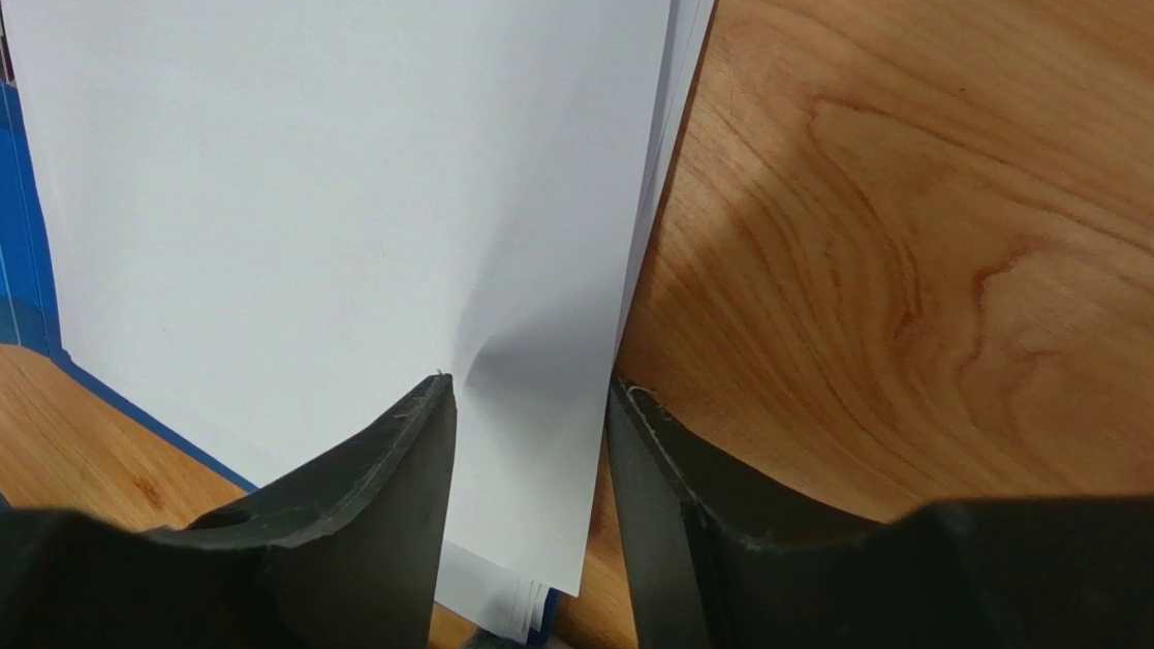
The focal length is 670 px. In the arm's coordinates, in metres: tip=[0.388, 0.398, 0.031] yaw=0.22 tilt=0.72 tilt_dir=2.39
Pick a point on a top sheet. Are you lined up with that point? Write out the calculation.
Top sheet: at (335, 160)
Where the gripper would land if lowered vertically: (552, 375)
Error right in the picture ≈ -0.059 m
Error up in the picture ≈ 0.048 m
Picture right, in the arm's axes = (cos(yaw), sin(yaw)) = (cos(0.22), sin(0.22)) = (0.976, 0.218)
Picture up, in the arm's axes = (-sin(yaw), cos(yaw)) = (-0.218, 0.976)
Move = error right × picture right + error up × picture up = -0.059 × (0.976, 0.218) + 0.048 × (-0.218, 0.976) = (-0.068, 0.034) m
Goal = tip + move = (0.388, 0.398) + (-0.068, 0.034) = (0.320, 0.432) m
Length of the move = √((-0.068)² + 0.034²) = 0.076 m
Lined up (within 0.02 m)? 0.076 ≥ 0.02, so no
